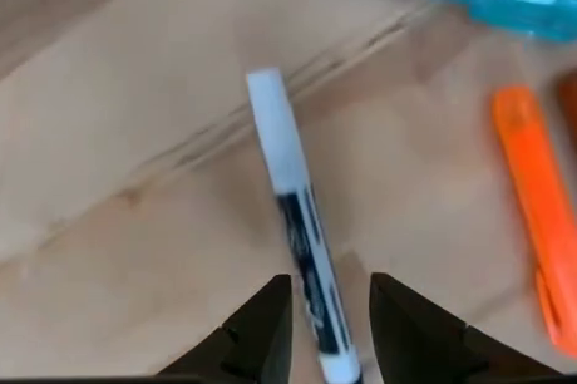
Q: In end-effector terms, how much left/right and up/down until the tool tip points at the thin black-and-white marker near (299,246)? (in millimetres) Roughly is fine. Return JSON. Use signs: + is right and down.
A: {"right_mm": -8, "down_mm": -11}
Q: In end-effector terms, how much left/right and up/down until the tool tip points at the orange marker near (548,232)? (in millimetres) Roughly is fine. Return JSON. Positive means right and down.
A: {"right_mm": 60, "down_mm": -14}
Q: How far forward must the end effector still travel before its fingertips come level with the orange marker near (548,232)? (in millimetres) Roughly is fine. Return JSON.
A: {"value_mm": 7}
